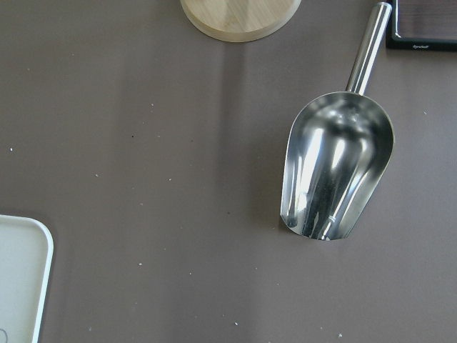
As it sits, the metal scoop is 0.057 m tall.
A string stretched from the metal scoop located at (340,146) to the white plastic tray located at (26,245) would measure 0.357 m.
